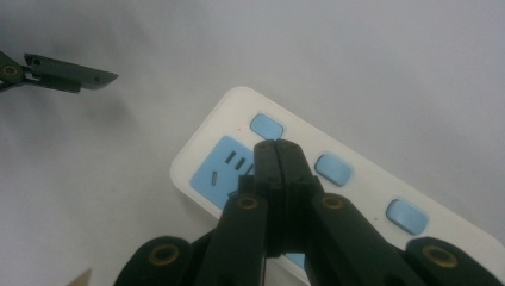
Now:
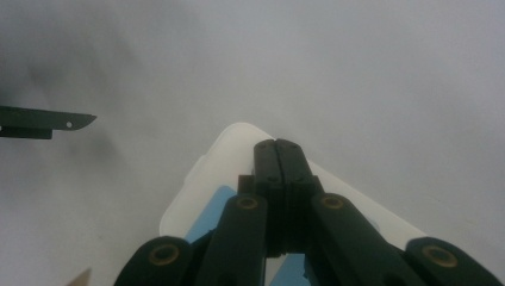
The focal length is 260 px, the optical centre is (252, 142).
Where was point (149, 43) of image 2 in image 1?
[162, 24]
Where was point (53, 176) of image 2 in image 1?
[68, 134]
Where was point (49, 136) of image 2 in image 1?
[77, 90]
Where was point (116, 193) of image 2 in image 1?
[125, 150]
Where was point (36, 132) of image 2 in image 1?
[64, 85]
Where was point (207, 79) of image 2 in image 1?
[212, 57]
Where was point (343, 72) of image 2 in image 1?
[331, 57]
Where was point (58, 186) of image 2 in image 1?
[73, 142]
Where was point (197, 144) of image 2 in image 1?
[200, 111]
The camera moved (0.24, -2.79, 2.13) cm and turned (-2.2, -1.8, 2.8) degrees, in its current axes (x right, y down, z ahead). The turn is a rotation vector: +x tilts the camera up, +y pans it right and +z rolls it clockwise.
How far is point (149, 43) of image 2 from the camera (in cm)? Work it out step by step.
In image 1: (162, 24)
Lens distortion: small
Without the rotation = (162, 24) rotated by (2.2, 1.8, -2.8) degrees = (164, 18)
Disparity in y = 18 - 43 = -25 px
Pixels from centre = 18 - 142 = -124 px
Depth = (focal length * move down - pixels from centre * move ahead) / disparity = (260 * (-2.79) - (-124) * 2.13) / (-25) = (-725.4 - (-264.12)) / (-25) = -461.28 / (-25) = 18.5 cm
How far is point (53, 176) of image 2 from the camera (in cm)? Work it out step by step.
In image 1: (68, 134)
Lens distortion: small
Without the rotation = (68, 134) rotated by (2.2, 1.8, -2.8) degrees = (79, 133)
Disparity in y = 133 - 176 = -43 px
Pixels from centre = 133 - 142 = -9 px
Depth = (focal length * move down - pixels from centre * move ahead) / disparity = (260 * (-2.79) - (-9) * 2.13) / (-43) = (-725.4 - (-19.17)) / (-43) = -706.23 / (-43) = 16.4 cm
